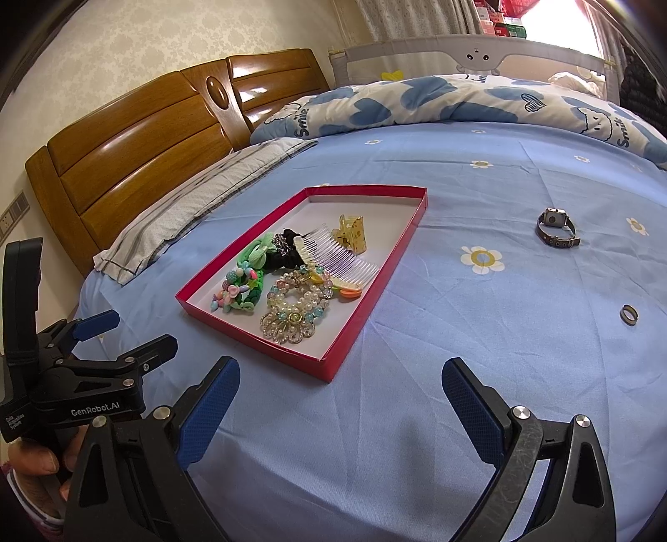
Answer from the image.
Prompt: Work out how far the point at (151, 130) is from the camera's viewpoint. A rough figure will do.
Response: 63 centimeters

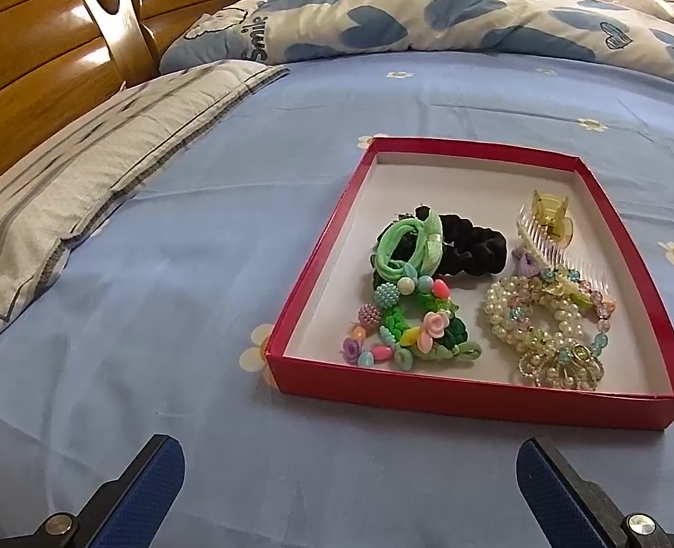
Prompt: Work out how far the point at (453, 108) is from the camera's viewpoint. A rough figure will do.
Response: 50 centimeters

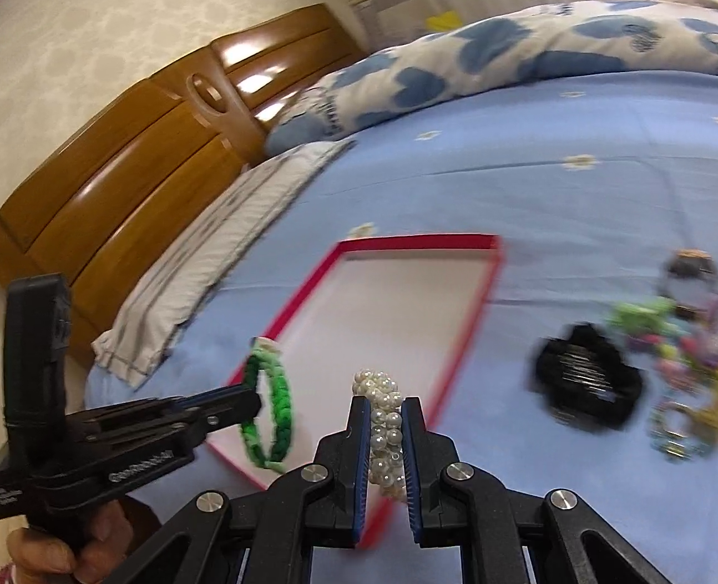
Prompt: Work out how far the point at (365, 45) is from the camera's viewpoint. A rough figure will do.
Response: 144 centimeters

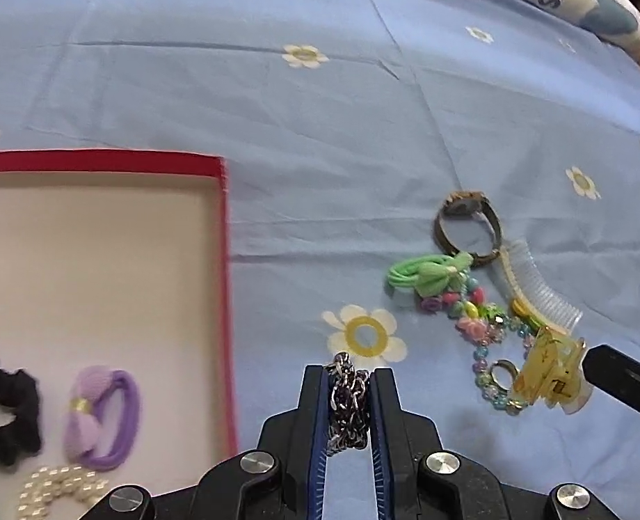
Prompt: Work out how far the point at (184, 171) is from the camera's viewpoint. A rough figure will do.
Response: 27 centimeters

